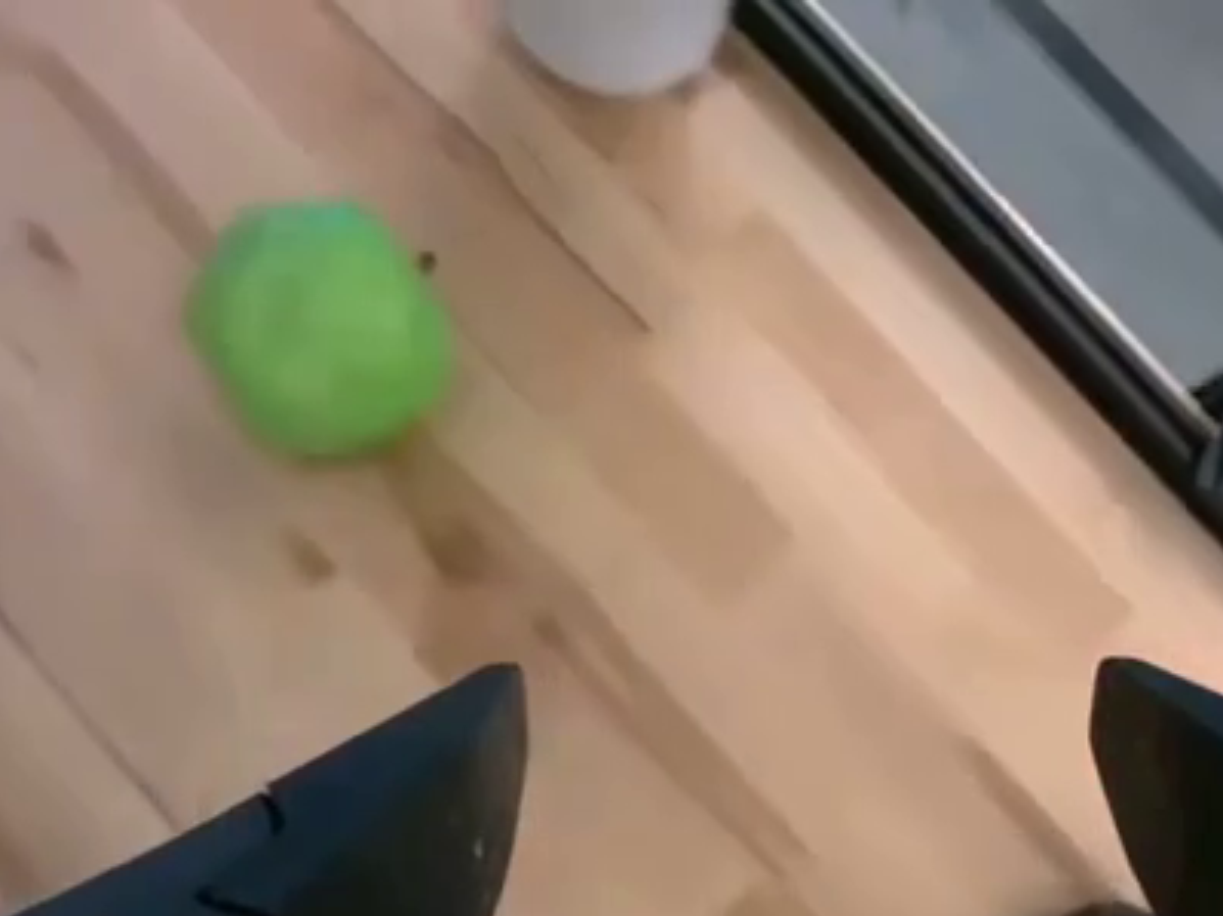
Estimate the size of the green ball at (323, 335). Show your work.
Physical size ≈ 7.6 cm
Edges: (246, 215), (391, 439)
Size in the image = √((391 − 246)² + (439 − 215)²) = 267 px
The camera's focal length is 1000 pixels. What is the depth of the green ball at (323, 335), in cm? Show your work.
Distance from the camera = focal length × physical size ÷ size in the image = 1000 × 7.6 ÷ 267 = 28.5 cm
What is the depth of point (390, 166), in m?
0.379
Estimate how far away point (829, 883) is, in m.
0.344
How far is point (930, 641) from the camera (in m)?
0.376
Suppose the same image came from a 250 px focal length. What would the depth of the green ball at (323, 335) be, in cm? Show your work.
Distance from the camera = focal length × physical size ÷ size in the image = 250 × 7.6 ÷ 267 = 7.1 cm
